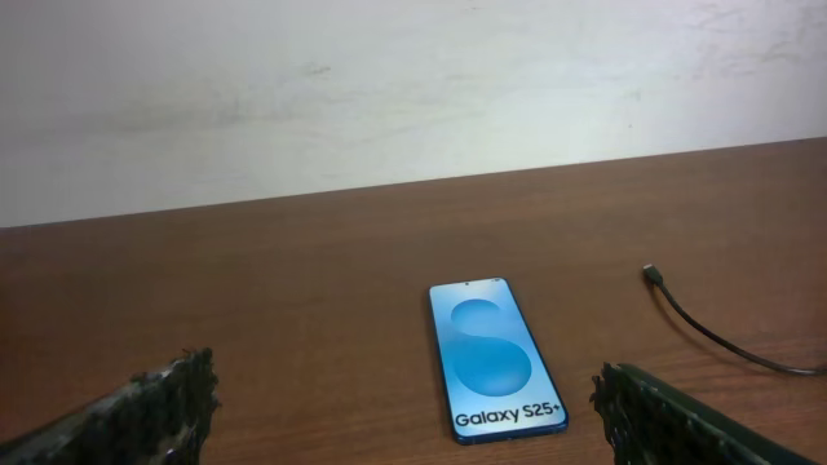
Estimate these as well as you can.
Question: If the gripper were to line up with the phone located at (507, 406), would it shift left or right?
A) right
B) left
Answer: A

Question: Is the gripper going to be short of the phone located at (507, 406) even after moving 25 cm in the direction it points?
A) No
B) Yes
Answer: A

